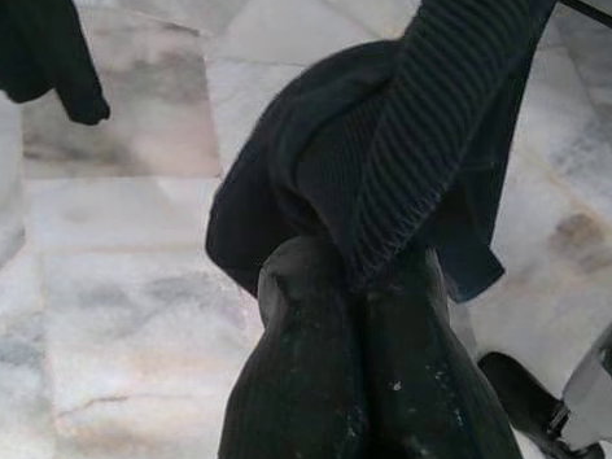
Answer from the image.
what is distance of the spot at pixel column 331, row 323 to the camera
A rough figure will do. The spot at pixel column 331, row 323 is at a depth of 64 mm.
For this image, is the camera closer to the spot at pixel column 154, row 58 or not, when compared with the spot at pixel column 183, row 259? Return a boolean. False
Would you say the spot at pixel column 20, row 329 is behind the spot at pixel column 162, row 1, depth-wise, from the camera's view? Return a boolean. False
